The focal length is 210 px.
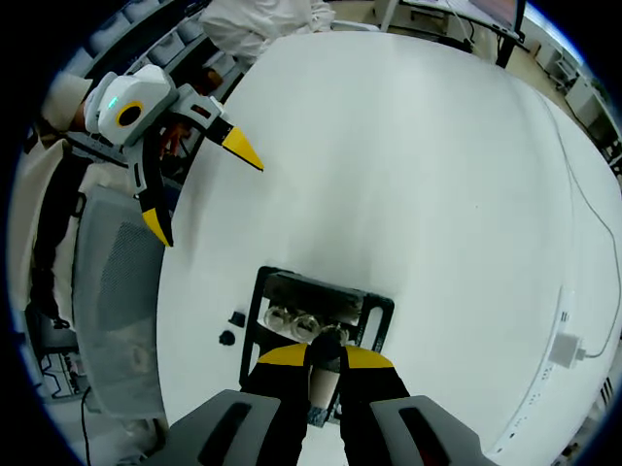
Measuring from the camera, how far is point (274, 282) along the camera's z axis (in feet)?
0.518

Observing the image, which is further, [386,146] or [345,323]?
[386,146]

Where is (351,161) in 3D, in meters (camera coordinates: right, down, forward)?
(0.033, -0.092, 0.205)

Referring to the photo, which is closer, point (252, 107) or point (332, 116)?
point (332, 116)

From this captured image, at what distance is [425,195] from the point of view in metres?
0.184

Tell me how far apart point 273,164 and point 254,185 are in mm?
34

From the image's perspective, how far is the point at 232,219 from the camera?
0.225 meters

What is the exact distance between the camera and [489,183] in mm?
169

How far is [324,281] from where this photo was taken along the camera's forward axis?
0.636 feet

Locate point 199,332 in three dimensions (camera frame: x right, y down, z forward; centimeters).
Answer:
(-15.6, 11.0, 21.7)

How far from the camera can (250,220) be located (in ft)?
0.720

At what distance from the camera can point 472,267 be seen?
16.5 centimetres

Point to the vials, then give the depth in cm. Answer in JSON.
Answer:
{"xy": [293, 318], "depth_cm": 14.5}

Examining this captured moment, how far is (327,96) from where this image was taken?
8.88 inches

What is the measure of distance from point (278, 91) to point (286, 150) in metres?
0.130

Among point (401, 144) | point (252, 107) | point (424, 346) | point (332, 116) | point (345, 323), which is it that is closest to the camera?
point (345, 323)

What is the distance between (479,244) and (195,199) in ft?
1.156

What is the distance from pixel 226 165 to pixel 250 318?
7.75 inches
